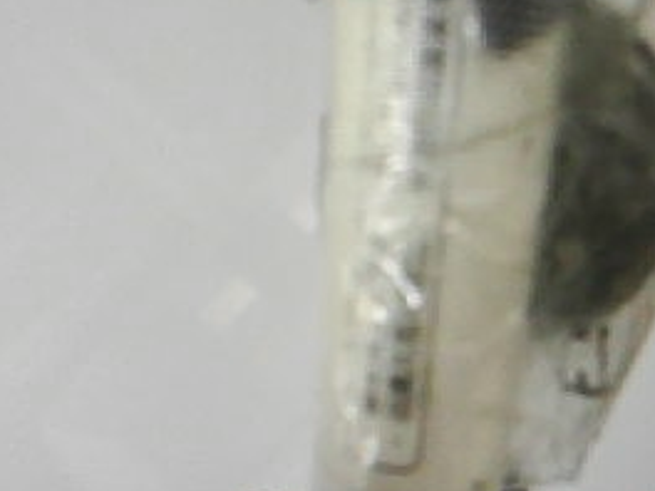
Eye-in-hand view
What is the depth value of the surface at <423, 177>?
It's about 3.0 inches away.
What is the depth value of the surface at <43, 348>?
It's about 9.6 inches away.
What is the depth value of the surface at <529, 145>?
It's about 3.0 inches away.
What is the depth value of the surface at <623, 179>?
It's about 3.3 inches away.
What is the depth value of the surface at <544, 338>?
It's about 3.3 inches away.
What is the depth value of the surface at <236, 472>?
It's about 11.0 inches away.
